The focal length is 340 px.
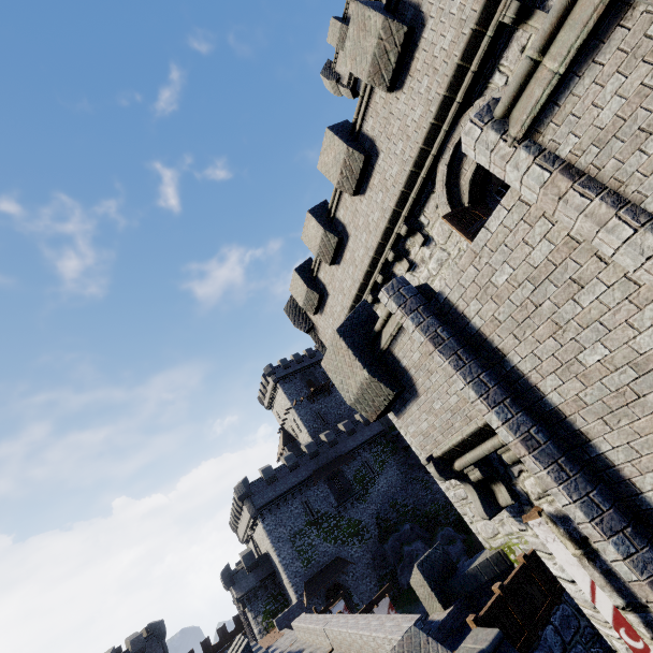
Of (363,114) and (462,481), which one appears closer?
(462,481)

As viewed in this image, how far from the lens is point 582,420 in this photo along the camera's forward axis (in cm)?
462

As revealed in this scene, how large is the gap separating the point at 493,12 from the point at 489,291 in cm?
593

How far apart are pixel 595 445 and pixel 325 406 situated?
51407 millimetres

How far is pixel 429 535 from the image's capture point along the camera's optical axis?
39.4 meters

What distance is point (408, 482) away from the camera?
145 feet

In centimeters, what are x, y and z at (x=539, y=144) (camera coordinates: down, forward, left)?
(-196, 367, -230)

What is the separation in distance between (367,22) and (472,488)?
10729mm

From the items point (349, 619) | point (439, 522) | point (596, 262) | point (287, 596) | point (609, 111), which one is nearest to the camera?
point (609, 111)

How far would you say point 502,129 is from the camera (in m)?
3.88

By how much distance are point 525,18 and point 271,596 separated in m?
48.4

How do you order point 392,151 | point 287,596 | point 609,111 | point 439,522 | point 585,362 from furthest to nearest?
1. point 439,522
2. point 287,596
3. point 392,151
4. point 585,362
5. point 609,111

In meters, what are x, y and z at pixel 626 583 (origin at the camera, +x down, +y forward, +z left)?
(3.65, 4.87, -4.27)

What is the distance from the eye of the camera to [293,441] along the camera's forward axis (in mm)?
56332

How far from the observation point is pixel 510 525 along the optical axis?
1071 cm

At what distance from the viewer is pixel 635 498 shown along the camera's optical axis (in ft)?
14.4

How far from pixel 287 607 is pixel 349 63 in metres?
47.5

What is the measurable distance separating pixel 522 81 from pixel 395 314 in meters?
3.60

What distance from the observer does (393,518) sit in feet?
134

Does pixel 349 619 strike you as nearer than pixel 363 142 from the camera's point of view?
No

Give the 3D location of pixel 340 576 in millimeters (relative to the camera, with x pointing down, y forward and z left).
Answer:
(26357, 36486, -1592)

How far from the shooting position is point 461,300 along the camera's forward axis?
18.4 ft

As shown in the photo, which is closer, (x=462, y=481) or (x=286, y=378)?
(x=462, y=481)
